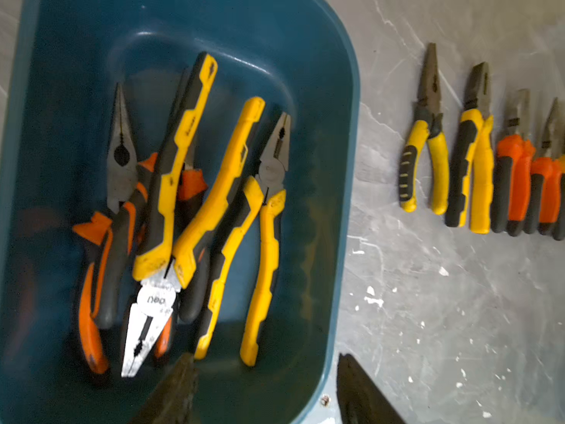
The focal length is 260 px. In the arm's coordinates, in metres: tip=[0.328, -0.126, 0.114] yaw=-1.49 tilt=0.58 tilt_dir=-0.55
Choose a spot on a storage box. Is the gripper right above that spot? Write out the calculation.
Storage box: at (346, 199)
Going straight down, the gripper lands at: (217, 299)
Offset right in the picture ~ 0.070 m
Offset up in the picture ~ 0.063 m
Picture right, in the arm's axes = (cos(yaw), sin(yaw)) = (cos(-1.49), sin(-1.49)) = (0.081, -0.997)
Picture up, in the arm's axes = (-sin(yaw), cos(yaw)) = (0.997, 0.081)
Move = offset right * picture right + offset up * picture up = 0.070 * (0.081, -0.997) + 0.063 * (0.997, 0.081) = (0.068, -0.065) m
Target = tip + move = (0.328, -0.126) + (0.068, -0.065) = (0.396, -0.191) m
Distance to move = sqrt(0.068**2 + (-0.065)**2) = 0.094 m
Lined up (within 0.02 m)? 0.094 >= 0.02, so no
